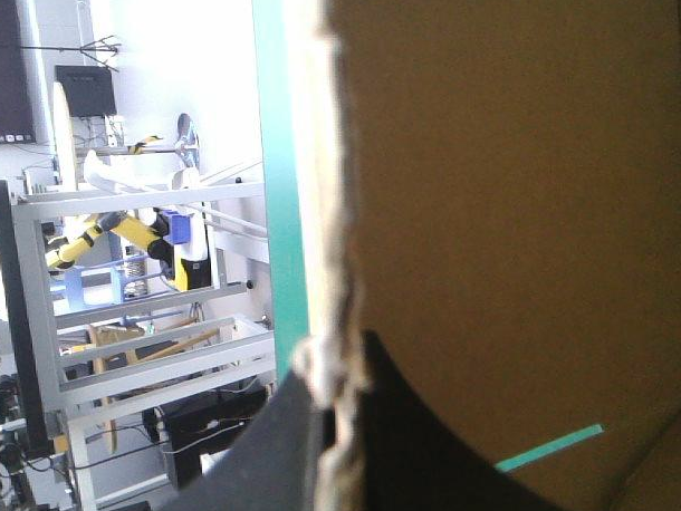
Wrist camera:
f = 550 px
1. What's the z-distance of pixel (411,469) from the camera in centimetres? Number only.
7.0
2. Find the distance between pixel (327,418) and the camera. Give it in centimetres. Number only.
8.5
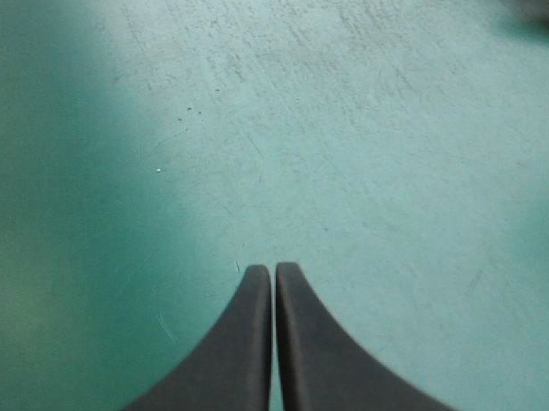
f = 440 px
3. What's the z-distance of the teal-green cover at (342,123) from the camera in centimetres? Number only.
34.3
4. Find the distance between pixel (195,73) and the camera. Give it in centimetres. Number only.
38.1
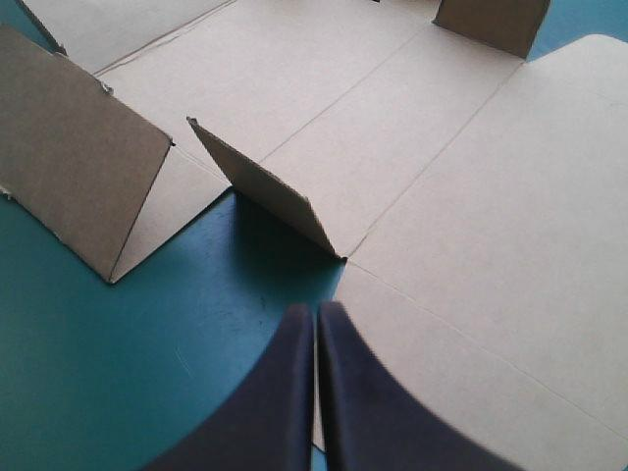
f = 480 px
5. What's the z-distance of pixel (234,267) from the camera in centimetres? Number only.
31.0
6. Find the distance between pixel (227,74) and the camera. Give it in centimetres. Number only.
43.1
